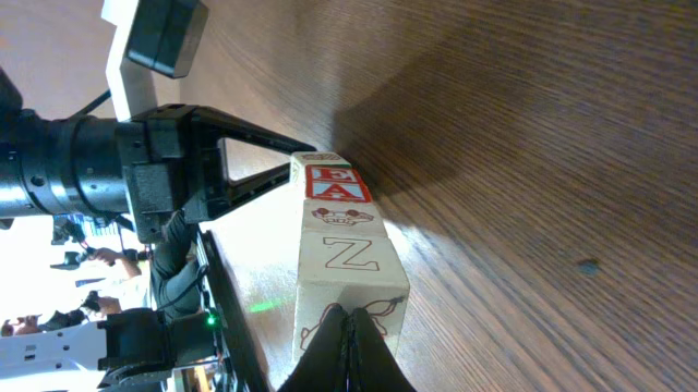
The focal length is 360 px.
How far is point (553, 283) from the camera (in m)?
0.120
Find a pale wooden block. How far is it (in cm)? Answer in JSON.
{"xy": [352, 277], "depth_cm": 9.3}
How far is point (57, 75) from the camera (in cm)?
68.3
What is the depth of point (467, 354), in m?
0.155
